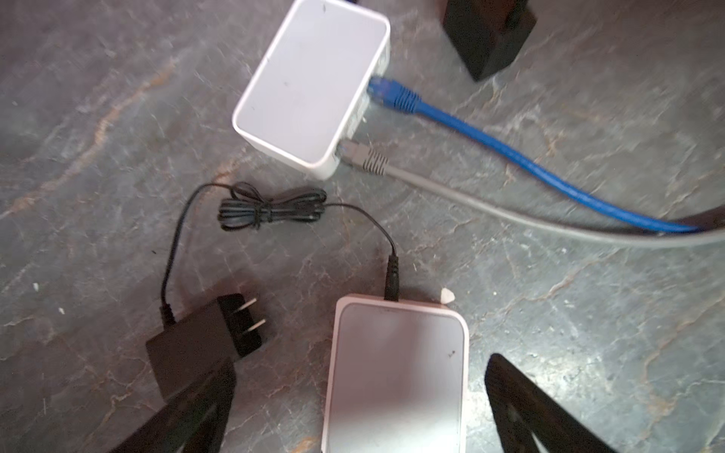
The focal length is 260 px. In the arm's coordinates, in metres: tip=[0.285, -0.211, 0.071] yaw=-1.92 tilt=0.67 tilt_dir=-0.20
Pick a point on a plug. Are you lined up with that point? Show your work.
Plug: pixel (217, 332)
Going straight down, the gripper lands at: (366, 344)
Gap right in the picture ≈ -0.081 m
Gap up in the picture ≈ 0.004 m
Picture right, in the arm's axes = (cos(yaw), sin(yaw)) = (cos(-1.92), sin(-1.92)) = (-0.342, -0.940)
Picture up, in the arm's axes = (-sin(yaw), cos(yaw)) = (0.940, -0.342)
Move = gap right · picture right + gap up · picture up = -0.081 · (-0.342, -0.940) + 0.004 · (0.940, -0.342) = (0.031, 0.075) m
New position = tip + move = (0.285, -0.211) + (0.031, 0.075) = (0.316, -0.136) m
Length of the move = √(0.031² + 0.075²) = 0.081 m
Lined up (within 0.02 m)? 0.081 ≥ 0.02, so no
